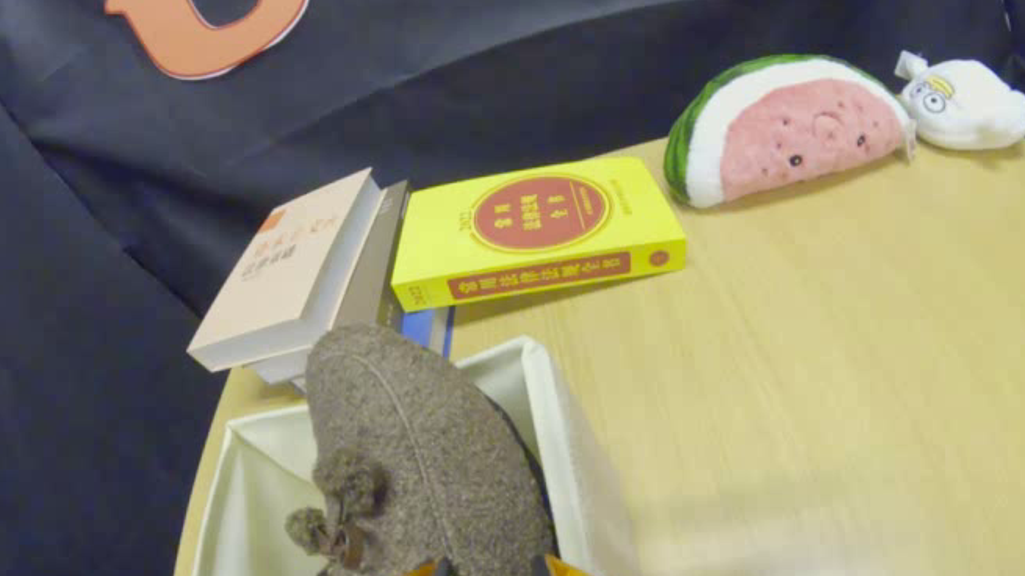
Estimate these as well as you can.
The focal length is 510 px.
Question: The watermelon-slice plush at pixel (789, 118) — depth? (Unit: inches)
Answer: Somewhere near 15.4 inches.

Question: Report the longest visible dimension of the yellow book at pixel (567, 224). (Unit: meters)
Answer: Approximately 0.268 meters.

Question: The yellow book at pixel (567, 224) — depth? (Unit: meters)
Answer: 0.461 meters from the camera.

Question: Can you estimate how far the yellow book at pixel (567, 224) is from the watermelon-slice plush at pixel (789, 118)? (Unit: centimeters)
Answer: Just about 26.2 centimeters.

